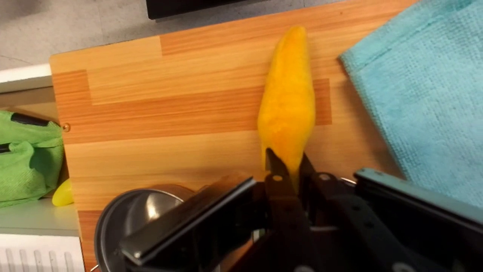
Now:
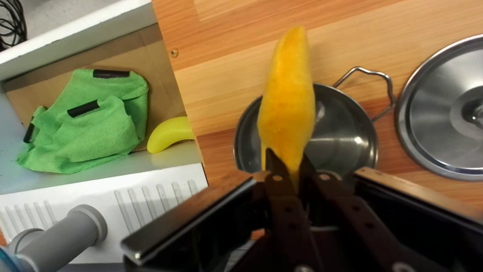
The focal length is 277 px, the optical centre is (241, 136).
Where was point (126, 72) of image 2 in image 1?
[46, 122]
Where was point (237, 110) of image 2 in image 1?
[117, 194]
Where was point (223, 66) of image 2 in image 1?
[108, 150]
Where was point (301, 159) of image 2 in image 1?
on the gripper
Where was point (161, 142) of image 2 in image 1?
[67, 196]
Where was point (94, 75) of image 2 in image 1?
[12, 119]
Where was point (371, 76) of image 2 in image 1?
hidden
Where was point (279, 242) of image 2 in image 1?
on the gripper
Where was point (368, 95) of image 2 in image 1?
hidden
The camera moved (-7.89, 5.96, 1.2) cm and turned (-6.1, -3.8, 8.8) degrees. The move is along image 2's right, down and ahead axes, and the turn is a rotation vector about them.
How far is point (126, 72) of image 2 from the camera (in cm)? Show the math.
Match in image 1: (46, 122)
Lens distortion: small
Corrected for the turn = (46, 122) rotated by (6.1, 3.8, -8.8) degrees = (69, 121)
Shift in x = 69 - 126 = -57 px
Pixels from centre = 69 - 241 = -172 px
Depth = (focal length * move right - pixels from centre * move ahead) / shift = (277 * (-7.89) - (-172) * 1.2) / (-57) = (-2185.53 - (-206.4)) / (-57) = -1979.13 / (-57) = 34.7 cm
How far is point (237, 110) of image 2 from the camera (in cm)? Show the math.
Match in image 1: (117, 194)
Lens distortion: small
Corrected for the turn = (117, 194) rotated by (6.1, 3.8, -8.8) degrees = (148, 179)
Shift in x = 148 - 237 = -89 px
Pixels from centre = 148 - 241 = -93 px
Depth = (focal length * move right - pixels from centre * move ahead) / shift = (277 * (-7.89) - (-93) * 1.2) / (-89) = (-2185.53 - (-111.6)) / (-89) = -2073.93 / (-89) = 23.3 cm
